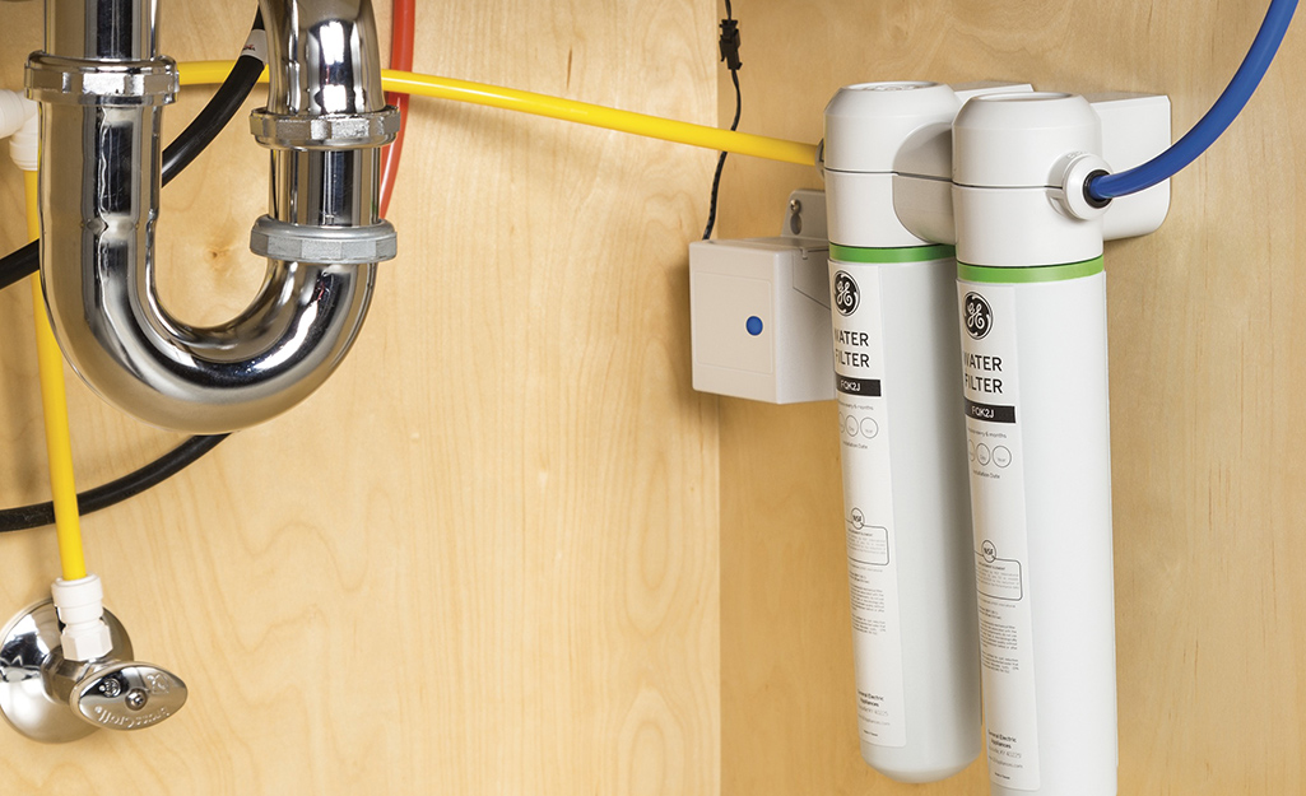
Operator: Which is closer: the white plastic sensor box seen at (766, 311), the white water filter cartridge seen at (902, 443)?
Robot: The white water filter cartridge.
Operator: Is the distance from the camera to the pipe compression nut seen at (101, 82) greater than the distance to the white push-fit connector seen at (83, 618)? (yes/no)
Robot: No.
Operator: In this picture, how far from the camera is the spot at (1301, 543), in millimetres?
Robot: Roughly 812mm.
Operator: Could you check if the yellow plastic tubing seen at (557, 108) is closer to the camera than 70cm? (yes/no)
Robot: No.
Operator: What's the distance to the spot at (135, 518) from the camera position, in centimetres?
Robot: Roughly 97.5cm.
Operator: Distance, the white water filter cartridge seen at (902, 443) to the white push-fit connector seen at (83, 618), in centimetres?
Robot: Roughly 39.5cm.
